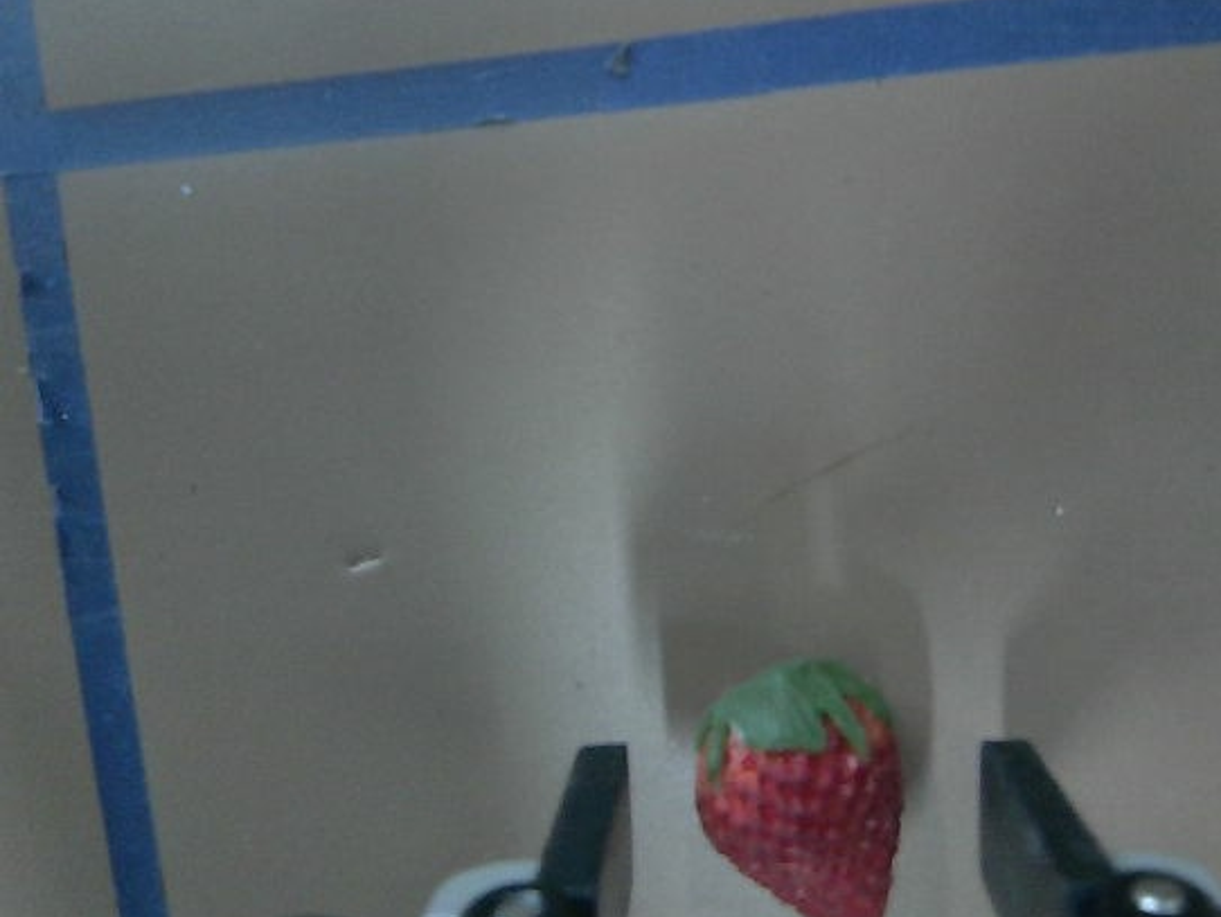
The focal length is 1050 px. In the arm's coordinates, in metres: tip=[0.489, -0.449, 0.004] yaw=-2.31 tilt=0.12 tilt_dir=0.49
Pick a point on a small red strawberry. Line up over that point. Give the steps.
Small red strawberry: at (800, 828)
Spot straight below the gripper: (803, 801)
Offset right in the image ≈ 0.001 m
Offset up in the image ≈ 0.003 m
Image right, in the arm's axes = (cos(yaw), sin(yaw)) = (cos(-2.31), sin(-2.31)) = (-0.674, -0.739)
Image up, in the arm's axes = (-sin(yaw), cos(yaw)) = (0.739, -0.674)
Move = offset right × image right + offset up × image up = 0.001 × (-0.674, -0.739) + 0.003 × (0.739, -0.674) = (0.002, -0.003) m
Goal = tip + move = (0.489, -0.449) + (0.002, -0.003) = (0.491, -0.452) m
Length of the move = √(0.002² + (-0.003)²) = 0.004 m
Already lined up (within 0.02 m)? 0.004 < 0.02, so yes
